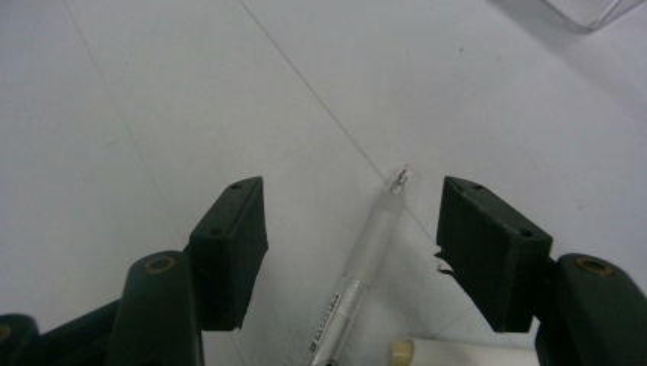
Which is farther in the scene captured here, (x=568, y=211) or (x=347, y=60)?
(x=347, y=60)

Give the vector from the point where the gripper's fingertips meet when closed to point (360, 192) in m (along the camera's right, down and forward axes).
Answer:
(0.009, -0.002, 0.041)

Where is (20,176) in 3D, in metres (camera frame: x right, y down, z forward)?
(-0.158, -0.003, 0.172)

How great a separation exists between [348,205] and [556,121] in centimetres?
10.7

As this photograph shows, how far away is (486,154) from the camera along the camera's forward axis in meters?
0.154

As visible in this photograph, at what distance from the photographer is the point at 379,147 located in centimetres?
16.0

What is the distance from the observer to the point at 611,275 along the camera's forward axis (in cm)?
6.3

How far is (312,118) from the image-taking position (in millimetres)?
168

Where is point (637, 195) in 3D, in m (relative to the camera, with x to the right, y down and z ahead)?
(0.136, 0.006, 0.142)

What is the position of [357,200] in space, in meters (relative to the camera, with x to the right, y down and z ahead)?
(0.016, 0.008, 0.152)

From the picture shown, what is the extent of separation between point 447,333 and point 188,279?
0.110 meters

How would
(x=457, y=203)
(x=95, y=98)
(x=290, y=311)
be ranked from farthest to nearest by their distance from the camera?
(x=95, y=98), (x=290, y=311), (x=457, y=203)

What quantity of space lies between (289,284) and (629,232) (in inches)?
5.69

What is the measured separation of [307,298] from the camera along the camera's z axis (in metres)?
0.140

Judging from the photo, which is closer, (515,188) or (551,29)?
(515,188)

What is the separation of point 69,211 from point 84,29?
117 millimetres

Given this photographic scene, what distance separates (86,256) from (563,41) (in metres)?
0.260

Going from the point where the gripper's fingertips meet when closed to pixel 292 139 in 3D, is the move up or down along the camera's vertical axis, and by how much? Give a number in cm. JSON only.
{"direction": "up", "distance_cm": 2.8}

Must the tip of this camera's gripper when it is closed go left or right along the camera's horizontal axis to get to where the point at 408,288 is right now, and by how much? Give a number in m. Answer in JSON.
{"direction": "right", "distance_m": 0.027}

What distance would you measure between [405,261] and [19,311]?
0.174m

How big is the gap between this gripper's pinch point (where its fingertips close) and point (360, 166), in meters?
0.048

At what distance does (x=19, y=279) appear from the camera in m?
0.154

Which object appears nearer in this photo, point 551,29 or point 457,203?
point 457,203

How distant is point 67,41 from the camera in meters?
0.201

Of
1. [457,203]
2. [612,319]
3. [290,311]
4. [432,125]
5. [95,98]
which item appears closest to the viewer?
[612,319]

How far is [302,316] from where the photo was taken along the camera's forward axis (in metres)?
0.138

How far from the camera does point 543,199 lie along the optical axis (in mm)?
145
